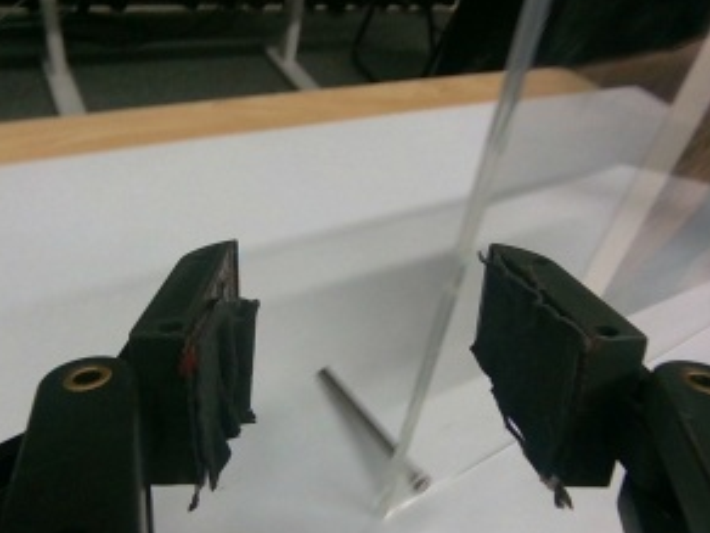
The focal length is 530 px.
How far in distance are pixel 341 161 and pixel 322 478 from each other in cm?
23.9

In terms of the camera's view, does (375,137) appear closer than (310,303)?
No

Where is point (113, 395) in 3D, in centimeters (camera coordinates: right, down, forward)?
(-3.0, 1.6, 6.3)

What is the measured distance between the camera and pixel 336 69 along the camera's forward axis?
196.7 centimetres

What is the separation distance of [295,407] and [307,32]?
219.0cm

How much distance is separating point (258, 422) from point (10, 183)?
0.679 ft

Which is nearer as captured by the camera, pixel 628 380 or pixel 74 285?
pixel 628 380

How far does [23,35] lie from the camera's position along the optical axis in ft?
5.457

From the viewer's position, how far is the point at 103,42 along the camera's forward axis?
1739 mm

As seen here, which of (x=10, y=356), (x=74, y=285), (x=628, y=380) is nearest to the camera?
(x=628, y=380)

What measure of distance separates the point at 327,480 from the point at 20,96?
5.375 ft

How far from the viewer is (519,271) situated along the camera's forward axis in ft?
0.315

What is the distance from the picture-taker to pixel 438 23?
2.484 m

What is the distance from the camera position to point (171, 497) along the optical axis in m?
0.194

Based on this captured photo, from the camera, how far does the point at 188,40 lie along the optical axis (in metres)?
1.896

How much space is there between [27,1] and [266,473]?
2.038 meters

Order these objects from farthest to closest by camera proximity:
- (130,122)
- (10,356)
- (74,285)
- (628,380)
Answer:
(130,122)
(74,285)
(10,356)
(628,380)

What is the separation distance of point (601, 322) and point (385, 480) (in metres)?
0.166

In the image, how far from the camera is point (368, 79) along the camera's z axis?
1.967m

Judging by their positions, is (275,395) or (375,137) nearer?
(275,395)

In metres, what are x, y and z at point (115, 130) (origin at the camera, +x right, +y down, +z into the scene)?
(-0.180, -0.102, 0.383)

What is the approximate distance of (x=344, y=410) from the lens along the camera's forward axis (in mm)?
241

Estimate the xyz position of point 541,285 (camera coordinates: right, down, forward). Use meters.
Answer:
(0.030, 0.003, 0.089)
